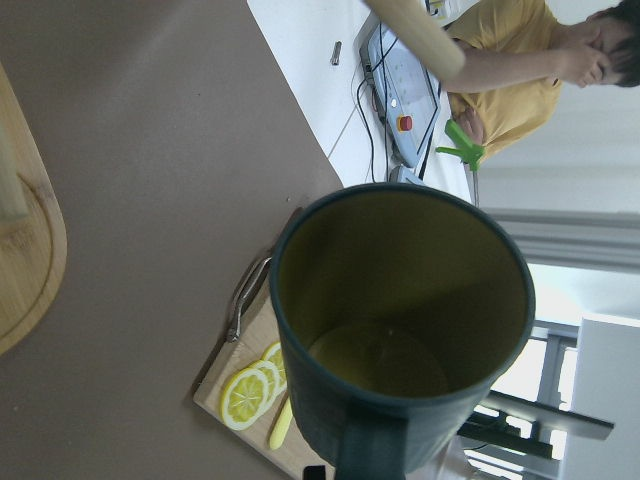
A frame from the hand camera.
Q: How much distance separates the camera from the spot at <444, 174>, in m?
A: Around 1.269m
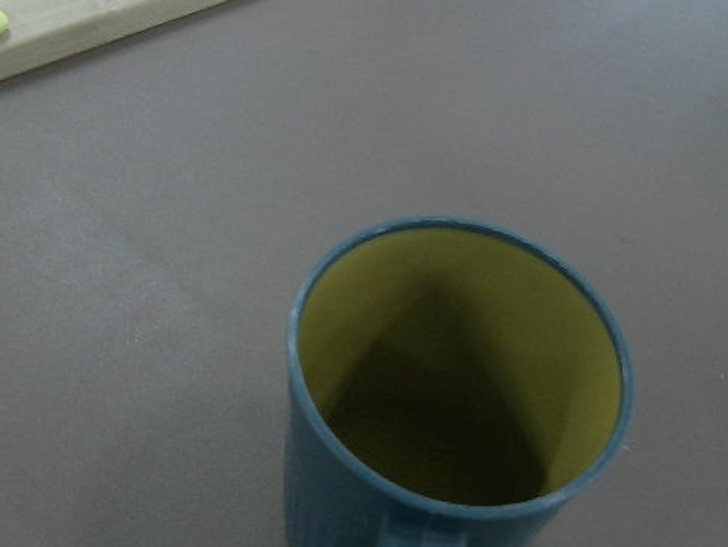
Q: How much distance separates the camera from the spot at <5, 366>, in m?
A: Around 0.250m
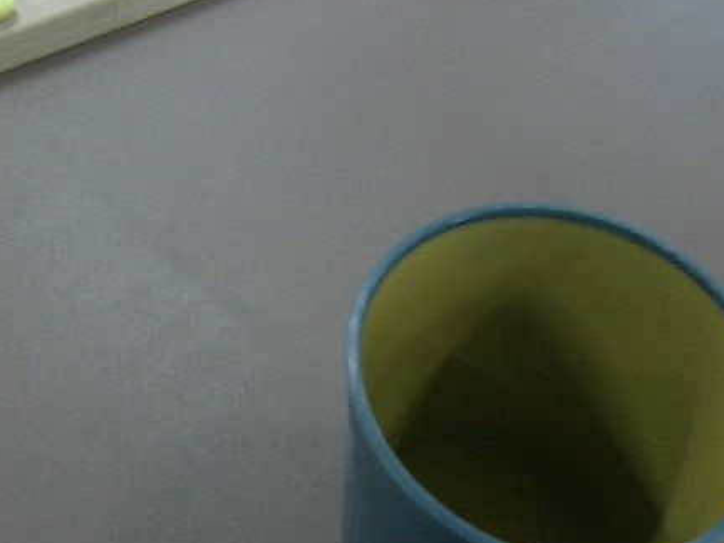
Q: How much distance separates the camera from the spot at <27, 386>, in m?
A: Around 0.243m
